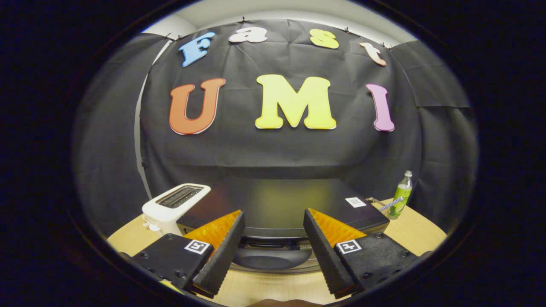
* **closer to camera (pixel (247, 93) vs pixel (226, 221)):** pixel (226, 221)
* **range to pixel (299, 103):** 0.55 m
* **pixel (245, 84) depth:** 0.54 m
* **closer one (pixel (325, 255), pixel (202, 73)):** pixel (325, 255)
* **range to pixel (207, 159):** 0.57 m
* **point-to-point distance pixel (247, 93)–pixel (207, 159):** 0.38 m
